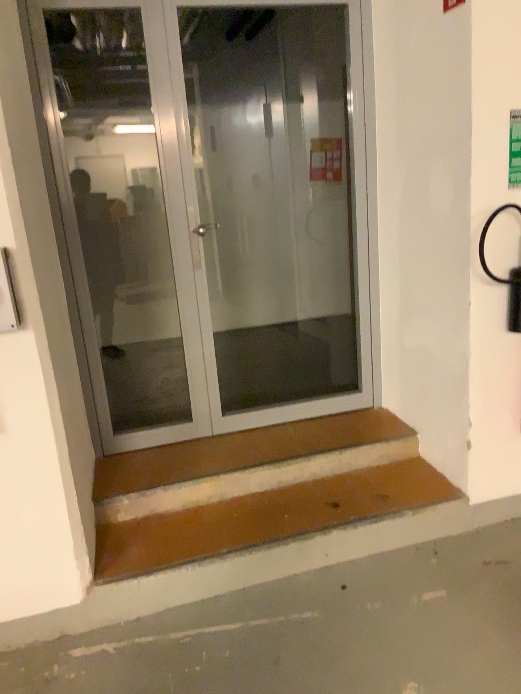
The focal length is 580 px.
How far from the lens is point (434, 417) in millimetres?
2660

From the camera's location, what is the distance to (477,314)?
228cm

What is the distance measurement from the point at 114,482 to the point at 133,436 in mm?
324

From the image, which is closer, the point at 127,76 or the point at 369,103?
the point at 369,103

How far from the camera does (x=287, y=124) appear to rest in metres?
4.86

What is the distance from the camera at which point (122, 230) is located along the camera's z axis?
473cm

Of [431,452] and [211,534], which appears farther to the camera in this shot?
[431,452]

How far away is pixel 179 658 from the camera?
1.93 m

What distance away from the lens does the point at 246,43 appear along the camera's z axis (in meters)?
4.62

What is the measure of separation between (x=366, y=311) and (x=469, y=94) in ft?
3.78

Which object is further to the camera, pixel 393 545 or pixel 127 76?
pixel 127 76

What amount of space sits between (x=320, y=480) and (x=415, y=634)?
824 mm

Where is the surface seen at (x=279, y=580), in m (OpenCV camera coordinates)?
(0.08, 0.95, 2.27)

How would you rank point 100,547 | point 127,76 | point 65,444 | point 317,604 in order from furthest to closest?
point 127,76
point 100,547
point 317,604
point 65,444

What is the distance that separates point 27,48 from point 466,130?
5.34 feet

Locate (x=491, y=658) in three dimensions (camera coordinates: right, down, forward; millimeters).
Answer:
(739, 1019, 1838)

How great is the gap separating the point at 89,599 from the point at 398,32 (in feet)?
8.44

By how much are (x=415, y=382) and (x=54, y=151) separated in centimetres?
194

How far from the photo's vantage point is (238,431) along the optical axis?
2.86 metres

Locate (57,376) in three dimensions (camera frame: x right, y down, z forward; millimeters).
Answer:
(-707, 131, 2016)

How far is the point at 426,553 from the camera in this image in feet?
7.81

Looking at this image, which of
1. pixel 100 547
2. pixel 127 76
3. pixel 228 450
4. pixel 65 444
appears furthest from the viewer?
pixel 127 76

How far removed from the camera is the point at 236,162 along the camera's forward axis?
15.9ft
